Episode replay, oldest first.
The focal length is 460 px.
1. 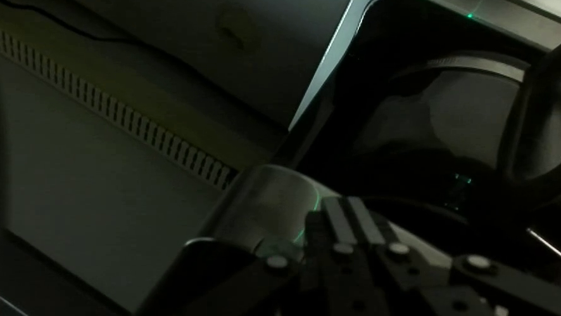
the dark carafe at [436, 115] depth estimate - 27.8 centimetres
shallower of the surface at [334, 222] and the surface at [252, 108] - the surface at [334, 222]
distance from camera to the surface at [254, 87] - 69.2 centimetres
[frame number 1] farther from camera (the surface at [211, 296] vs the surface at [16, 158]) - the surface at [16, 158]
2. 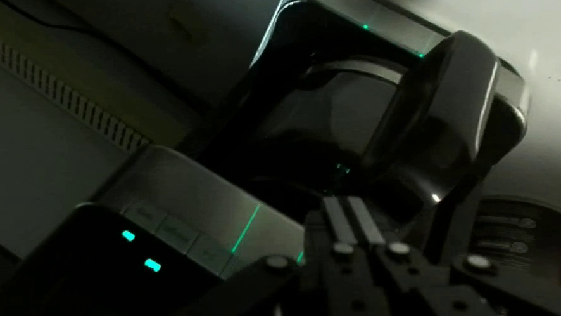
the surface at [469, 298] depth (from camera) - 10.1 centimetres
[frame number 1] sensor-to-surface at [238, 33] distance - 64.6 centimetres
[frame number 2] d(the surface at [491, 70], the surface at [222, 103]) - 17.9 centimetres
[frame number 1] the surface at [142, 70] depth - 69.7 centimetres
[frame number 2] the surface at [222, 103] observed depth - 33.9 centimetres
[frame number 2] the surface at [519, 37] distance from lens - 34.5 centimetres
